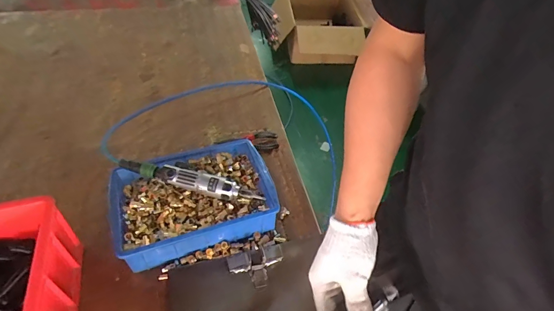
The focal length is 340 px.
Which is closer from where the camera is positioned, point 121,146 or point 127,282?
point 127,282

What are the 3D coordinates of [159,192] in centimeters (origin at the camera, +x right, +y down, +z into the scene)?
(-22.8, 7.2, 65.2)

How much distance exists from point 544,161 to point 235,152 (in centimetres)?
58.5

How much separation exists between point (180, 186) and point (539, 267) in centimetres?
55.3

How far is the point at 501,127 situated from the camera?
0.239 metres

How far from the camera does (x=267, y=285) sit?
591 millimetres

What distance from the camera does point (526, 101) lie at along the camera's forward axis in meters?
0.222

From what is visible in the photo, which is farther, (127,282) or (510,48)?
(127,282)

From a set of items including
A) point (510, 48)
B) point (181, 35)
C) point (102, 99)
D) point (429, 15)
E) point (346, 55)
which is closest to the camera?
point (510, 48)

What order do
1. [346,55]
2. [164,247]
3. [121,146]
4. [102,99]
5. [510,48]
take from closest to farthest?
[510,48]
[164,247]
[121,146]
[102,99]
[346,55]

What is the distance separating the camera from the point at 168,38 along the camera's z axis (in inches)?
47.58

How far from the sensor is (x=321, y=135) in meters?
1.963

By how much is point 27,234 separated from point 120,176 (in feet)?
0.588

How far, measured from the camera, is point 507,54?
0.228 m

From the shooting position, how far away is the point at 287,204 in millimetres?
733

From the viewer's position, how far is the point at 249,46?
120.2 centimetres

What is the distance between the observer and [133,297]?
1.939 ft

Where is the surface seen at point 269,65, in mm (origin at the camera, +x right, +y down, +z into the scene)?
(-58, -672, 2519)

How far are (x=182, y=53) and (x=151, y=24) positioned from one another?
22.7cm

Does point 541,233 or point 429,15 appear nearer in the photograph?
point 541,233

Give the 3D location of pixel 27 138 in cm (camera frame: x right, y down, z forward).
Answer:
(-59.0, -4.1, 79.6)

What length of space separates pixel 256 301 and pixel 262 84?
654 mm

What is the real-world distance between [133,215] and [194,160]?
16.4 cm
